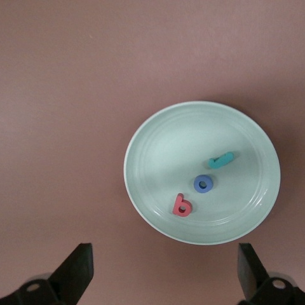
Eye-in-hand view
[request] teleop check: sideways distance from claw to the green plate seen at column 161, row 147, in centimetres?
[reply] 1.7 centimetres to the left
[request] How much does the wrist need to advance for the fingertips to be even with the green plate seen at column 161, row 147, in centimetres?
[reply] 16.4 centimetres
